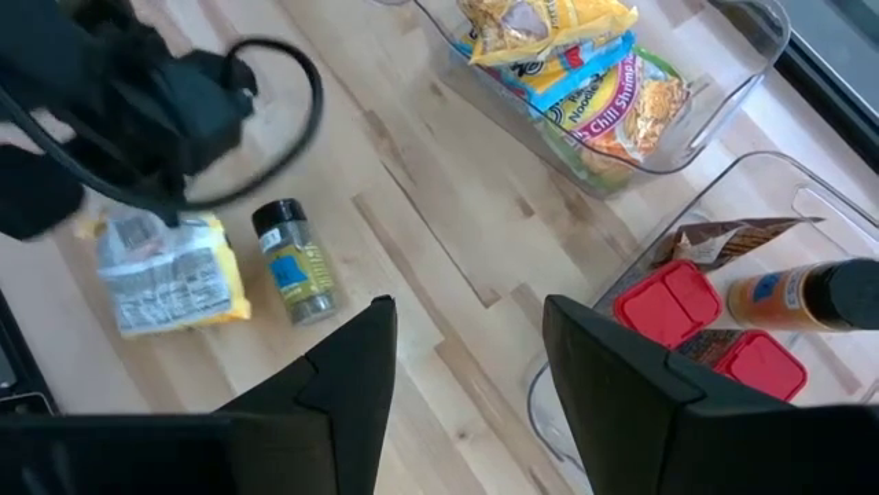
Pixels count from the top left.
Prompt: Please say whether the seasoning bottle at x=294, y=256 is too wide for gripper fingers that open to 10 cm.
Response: no

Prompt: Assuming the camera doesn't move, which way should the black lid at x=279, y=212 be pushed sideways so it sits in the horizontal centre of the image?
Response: right

